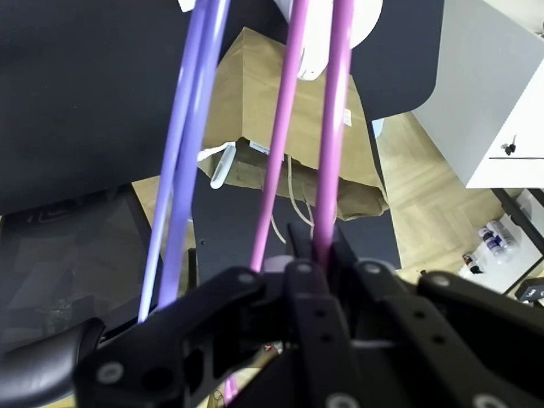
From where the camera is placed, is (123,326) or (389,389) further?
(123,326)

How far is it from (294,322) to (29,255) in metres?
1.155

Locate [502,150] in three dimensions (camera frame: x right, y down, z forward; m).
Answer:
(0.673, -0.157, 1.277)

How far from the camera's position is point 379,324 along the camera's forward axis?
0.107m

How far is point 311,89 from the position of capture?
27.33 inches

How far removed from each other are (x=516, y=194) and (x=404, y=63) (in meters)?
1.520

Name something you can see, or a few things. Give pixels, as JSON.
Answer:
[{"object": "pink hanger", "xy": [333, 113]}]

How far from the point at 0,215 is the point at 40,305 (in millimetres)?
242

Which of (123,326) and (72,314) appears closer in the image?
(123,326)

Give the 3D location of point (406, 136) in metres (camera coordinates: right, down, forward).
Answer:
(0.589, -0.297, 1.895)

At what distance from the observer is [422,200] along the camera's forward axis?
7.211 ft

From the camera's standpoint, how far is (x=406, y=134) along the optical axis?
1.886 meters

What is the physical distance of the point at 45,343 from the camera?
848mm

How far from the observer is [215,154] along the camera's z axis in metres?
0.617

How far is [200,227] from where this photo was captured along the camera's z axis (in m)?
0.894

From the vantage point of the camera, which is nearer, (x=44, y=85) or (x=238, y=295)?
(x=238, y=295)

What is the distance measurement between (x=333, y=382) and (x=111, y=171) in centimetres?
89.9

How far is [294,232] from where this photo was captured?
16.1 centimetres
